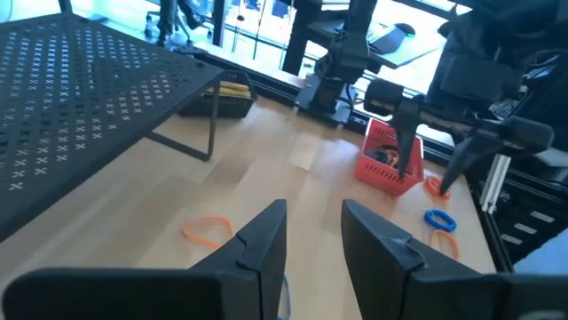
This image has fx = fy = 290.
**Question:** Which has the larger depth value, the surface at (271, 95) or the surface at (532, 48)?
**Answer:** The more distant is the surface at (271, 95).

**Question:** Which has the larger depth value, the surface at (112, 123) or the surface at (429, 132)?
**Answer:** The more distant is the surface at (429, 132).

**Question:** Which has the larger depth value, the surface at (231, 91) or the surface at (73, 153)?
**Answer:** The more distant is the surface at (231, 91).

**Question:** Find the depth of the surface at (328, 25).
**Answer:** Depth: 39.7 inches.

**Question:** Determine the distance from the surface at (429, 132) to the surface at (112, 123).
**Answer:** Looks like 26.6 inches.

**Question:** Kindly provide the distance between the surface at (73, 153) and the surface at (271, 95).
**Answer:** The distance is about 19.4 inches.

**Question:** So how far is the surface at (328, 25) from the surface at (532, 48)?
**Answer:** Looks like 32.7 inches.

